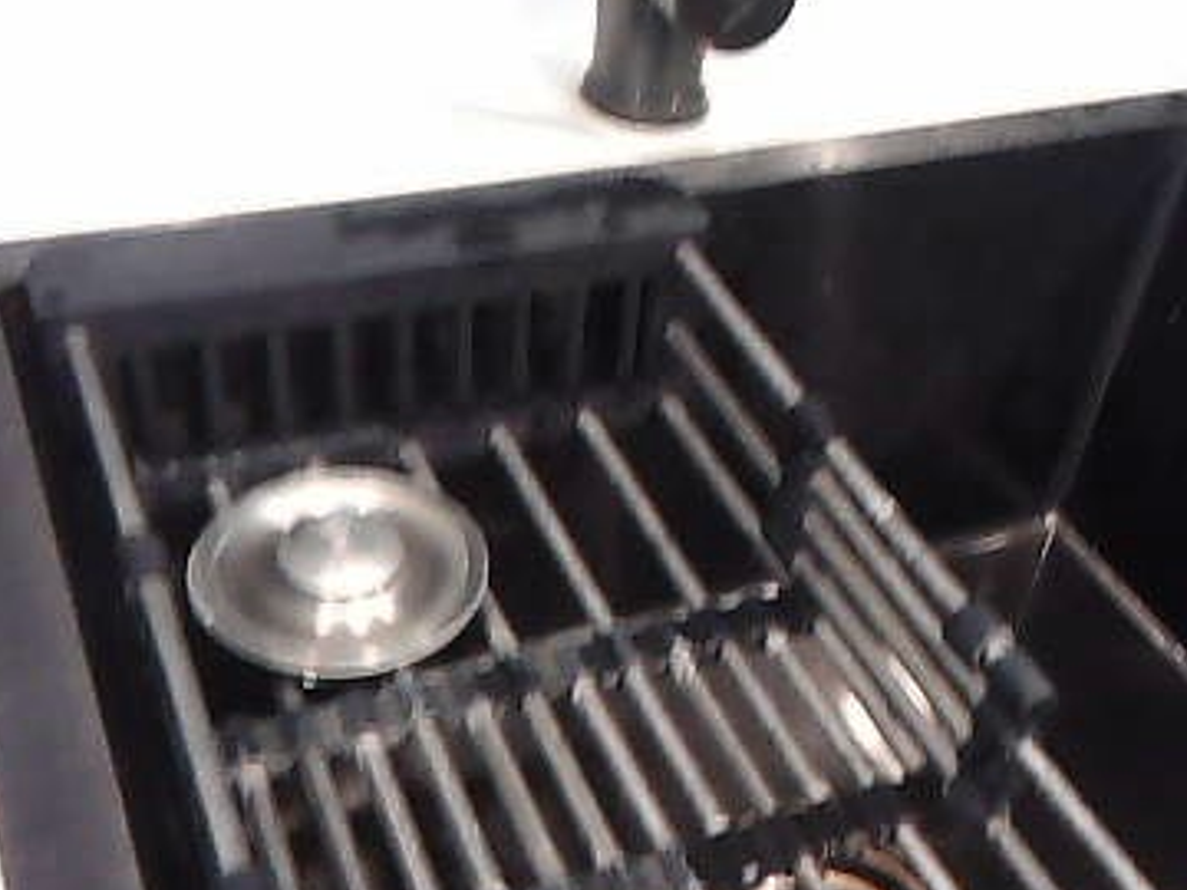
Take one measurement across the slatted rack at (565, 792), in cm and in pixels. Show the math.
True size ≈ 19.4 cm
Edge pixels: (201, 826), (976, 608)
Size in the image = √((976 − 201)² + (826 − 608)²) = 805 px
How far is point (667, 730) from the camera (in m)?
0.423
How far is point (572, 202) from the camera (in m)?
0.496
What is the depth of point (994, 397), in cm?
65.0
